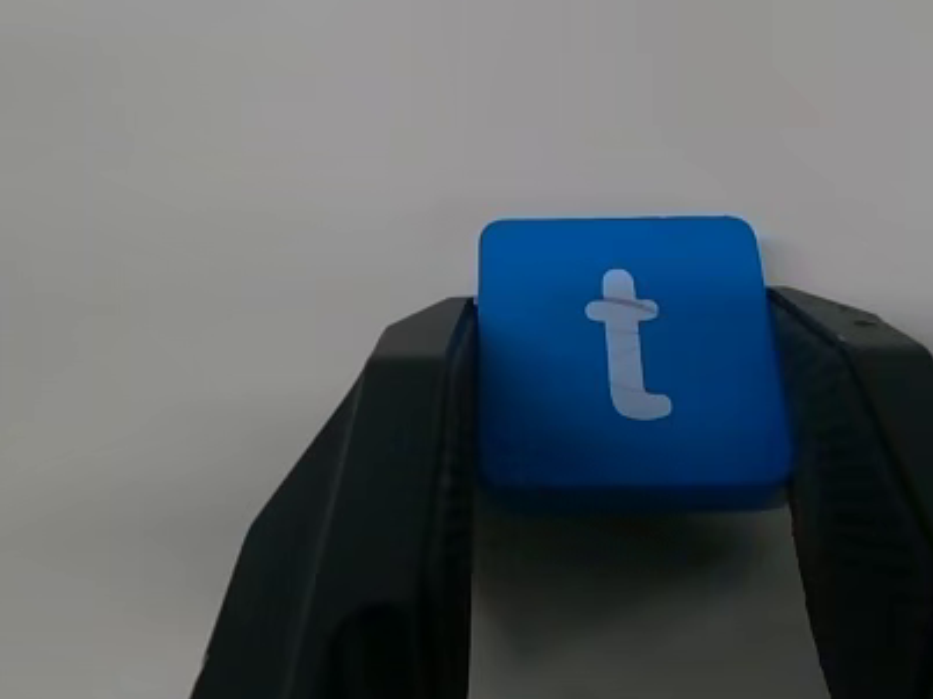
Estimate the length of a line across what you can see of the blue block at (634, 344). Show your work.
Real size ≈ 3.1 cm
Opposite edges: (634, 219), (634, 507)
Size in pixels = 507 - 219 = 288 px
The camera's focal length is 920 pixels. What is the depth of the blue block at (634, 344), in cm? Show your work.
Distance from the camera = focal length · real size / size in pixels = 920 · 3.1 / 288 = 9.9 cm
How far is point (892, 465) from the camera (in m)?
0.065
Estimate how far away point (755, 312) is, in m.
0.096
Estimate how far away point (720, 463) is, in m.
0.087
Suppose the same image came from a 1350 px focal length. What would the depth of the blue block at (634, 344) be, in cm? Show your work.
Distance from the camera = focal length · real size / size in pixels = 1350 · 3.1 / 288 = 14.5 cm
